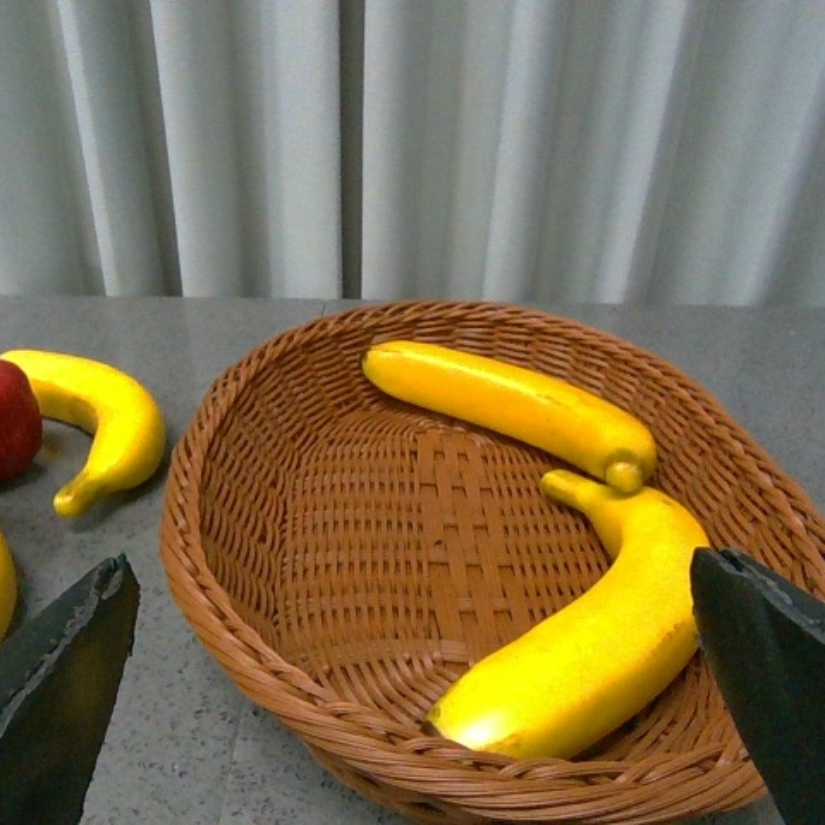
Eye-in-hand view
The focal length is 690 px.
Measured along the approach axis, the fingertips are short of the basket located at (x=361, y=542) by eighteen centimetres.
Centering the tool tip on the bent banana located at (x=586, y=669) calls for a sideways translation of seven centimetres to the right.
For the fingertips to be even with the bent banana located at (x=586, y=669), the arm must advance seven centimetres.
